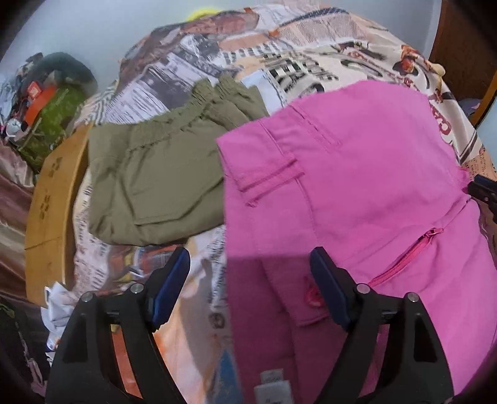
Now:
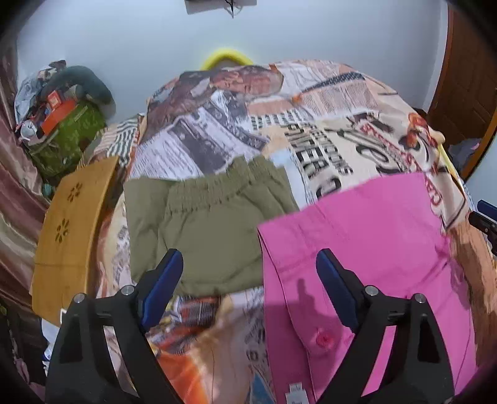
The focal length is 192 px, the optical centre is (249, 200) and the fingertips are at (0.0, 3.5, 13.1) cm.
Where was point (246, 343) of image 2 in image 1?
[209, 303]
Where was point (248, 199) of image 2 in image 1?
[212, 120]
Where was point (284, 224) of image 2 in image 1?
[249, 131]
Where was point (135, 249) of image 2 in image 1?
[93, 197]
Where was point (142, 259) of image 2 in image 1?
[100, 206]
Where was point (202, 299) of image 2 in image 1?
[164, 248]
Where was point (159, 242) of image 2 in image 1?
[117, 186]
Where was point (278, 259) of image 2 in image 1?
[243, 173]
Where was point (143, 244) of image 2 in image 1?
[101, 190]
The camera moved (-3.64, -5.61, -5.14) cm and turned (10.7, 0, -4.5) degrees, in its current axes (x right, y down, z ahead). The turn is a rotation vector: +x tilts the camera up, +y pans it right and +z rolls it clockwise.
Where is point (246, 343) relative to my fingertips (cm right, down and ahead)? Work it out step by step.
Match in image 1: (209, 303)
Lens distortion: too large to triangulate
Depth ≈ 17.4 cm
Right of the camera ≈ -0.4 cm
Down from the camera ≈ 16.3 cm
From the fingertips = (right, down, depth) - fingertips = (-0.4, 16.3, 17.4) - (0.0, 3.5, 13.1) = (-0.4, 12.8, 4.3) cm
Between the fingers? no
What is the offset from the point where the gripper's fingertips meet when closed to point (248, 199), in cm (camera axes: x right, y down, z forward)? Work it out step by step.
Match in image 1: (212, 120)
Lens distortion: too large to triangulate
Depth ≈ 27.4 cm
Right of the camera = (x - centre x) * depth / focal length = (248 - 249) * 27.4 / 192 = -0.1 cm
Down from the camera = (y - centre y) * depth / focal length = (199 - 200) * 27.4 / 192 = -0.1 cm
From the fingertips = (right, down, depth) - fingertips = (-0.1, -0.1, 27.4) - (0.0, 3.5, 13.1) = (-0.1, -3.6, 14.3) cm
Between the fingers? no
